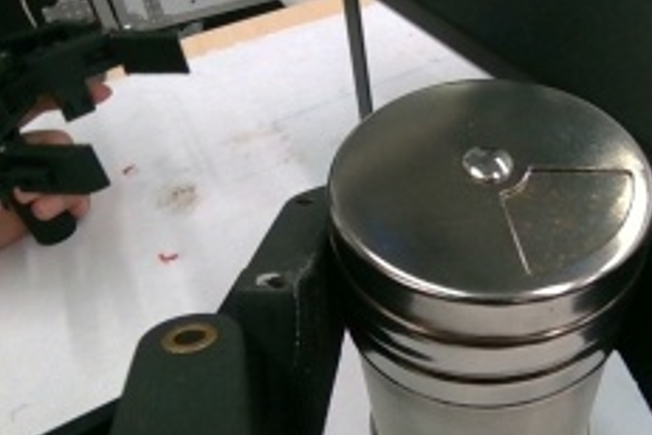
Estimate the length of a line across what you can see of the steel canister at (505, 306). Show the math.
Actual span ≈ 3.3 cm
Endpoints: (351, 306), (622, 306)
Apparent span = 622 - 351 = 271 px
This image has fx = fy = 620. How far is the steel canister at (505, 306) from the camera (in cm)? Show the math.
Distance = focal length × actual span / apparent span = 620 × 3.3 / 271 = 7.5 cm
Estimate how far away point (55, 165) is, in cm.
25.5
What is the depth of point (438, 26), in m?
0.242
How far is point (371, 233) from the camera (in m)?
0.072
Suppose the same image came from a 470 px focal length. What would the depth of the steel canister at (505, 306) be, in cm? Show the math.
Distance = focal length × actual span / apparent span = 470 × 3.3 / 271 = 5.7 cm
